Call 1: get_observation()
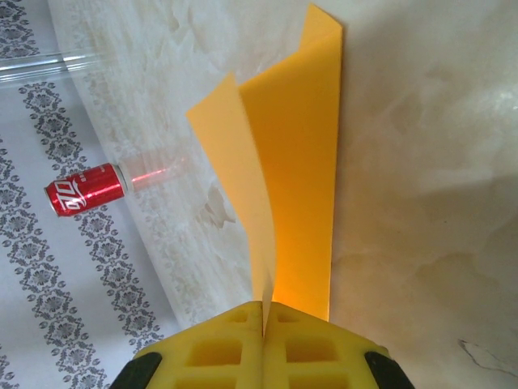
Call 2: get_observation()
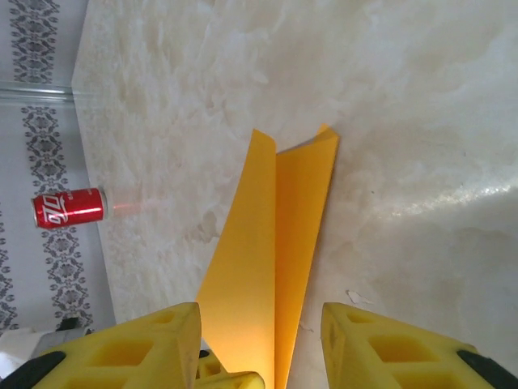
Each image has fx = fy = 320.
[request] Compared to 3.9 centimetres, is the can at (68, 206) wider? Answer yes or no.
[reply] Yes.
